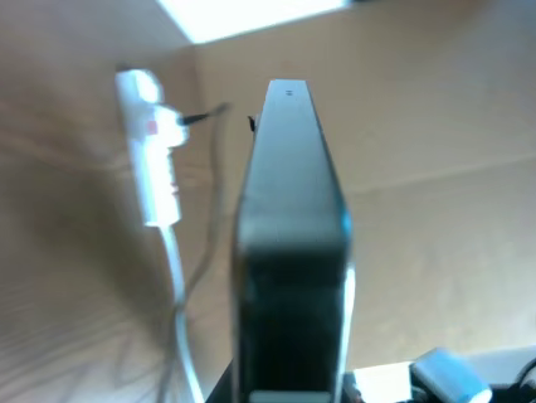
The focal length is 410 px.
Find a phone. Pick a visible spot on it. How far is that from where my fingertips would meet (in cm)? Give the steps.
Where the fingertips would meet: at (275, 373), depth ≈ 9.5 cm
Phone: at (291, 239), depth ≈ 5.0 cm
Ahead = object depth - fingertip depth = 5.0 - 9.5 = -4.5 cm
Right of the fingertips ≈ 0.2 cm
Down from the fingertips ≈ -3.2 cm
Distance = √(ahead² + right² + down²) = √((-4.5)² + 0.2² + (-3.2)²) = 5.5 cm
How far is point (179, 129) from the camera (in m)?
0.548
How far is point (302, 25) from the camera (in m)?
0.945
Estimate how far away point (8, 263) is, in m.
0.296
